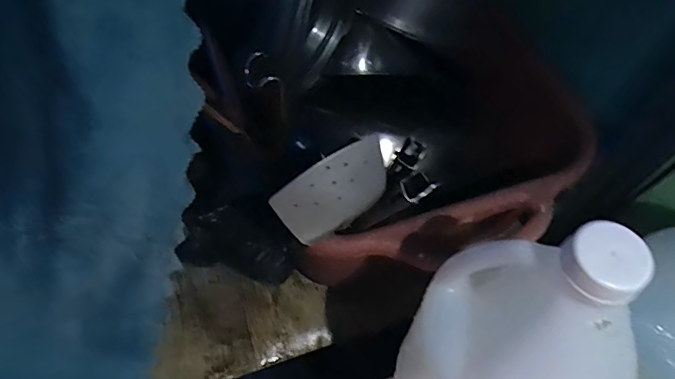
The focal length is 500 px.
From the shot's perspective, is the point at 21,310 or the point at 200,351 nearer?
the point at 21,310

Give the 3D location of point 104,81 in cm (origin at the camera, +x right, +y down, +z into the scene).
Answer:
(-11.7, -5.4, 25.3)

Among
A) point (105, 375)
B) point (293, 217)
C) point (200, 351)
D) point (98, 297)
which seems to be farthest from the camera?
point (200, 351)

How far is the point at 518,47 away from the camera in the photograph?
61.0 cm

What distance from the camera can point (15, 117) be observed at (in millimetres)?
351

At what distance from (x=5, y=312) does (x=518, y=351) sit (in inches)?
16.66

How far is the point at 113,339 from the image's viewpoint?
47.3 centimetres

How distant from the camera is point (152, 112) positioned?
0.287 m

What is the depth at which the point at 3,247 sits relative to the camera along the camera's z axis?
400mm

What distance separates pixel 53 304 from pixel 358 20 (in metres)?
0.454

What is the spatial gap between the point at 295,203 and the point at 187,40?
0.383 feet

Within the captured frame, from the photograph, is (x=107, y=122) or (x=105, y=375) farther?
(x=105, y=375)

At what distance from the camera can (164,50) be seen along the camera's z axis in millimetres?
266

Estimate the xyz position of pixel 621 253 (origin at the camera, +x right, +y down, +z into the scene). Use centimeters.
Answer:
(14.3, 3.2, 25.3)

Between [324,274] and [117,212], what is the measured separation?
28.5 centimetres

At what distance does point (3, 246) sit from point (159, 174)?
171mm

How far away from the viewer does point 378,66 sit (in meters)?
0.643

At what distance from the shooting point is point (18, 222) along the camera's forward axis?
1.270 feet

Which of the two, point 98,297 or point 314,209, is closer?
point 314,209

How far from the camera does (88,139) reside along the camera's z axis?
28.2 centimetres

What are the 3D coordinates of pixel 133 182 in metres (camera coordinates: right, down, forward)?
(-0.131, -0.004, 0.323)

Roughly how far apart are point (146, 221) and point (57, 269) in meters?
0.118

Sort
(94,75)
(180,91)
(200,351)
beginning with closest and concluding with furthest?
(94,75) < (180,91) < (200,351)
